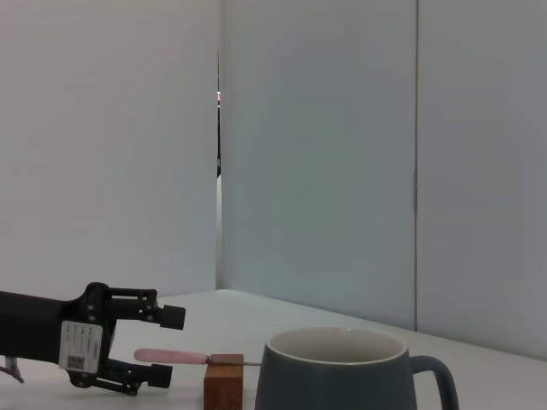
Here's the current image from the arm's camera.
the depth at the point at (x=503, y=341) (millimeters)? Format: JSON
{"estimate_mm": 626}
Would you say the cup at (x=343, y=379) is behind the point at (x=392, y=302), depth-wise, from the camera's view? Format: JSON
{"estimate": false}
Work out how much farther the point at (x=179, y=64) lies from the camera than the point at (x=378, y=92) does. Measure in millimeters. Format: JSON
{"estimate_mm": 188}
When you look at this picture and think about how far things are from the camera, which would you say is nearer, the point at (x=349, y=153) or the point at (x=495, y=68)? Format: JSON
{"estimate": "point at (x=495, y=68)"}
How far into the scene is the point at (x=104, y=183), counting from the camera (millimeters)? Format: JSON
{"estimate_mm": 857}
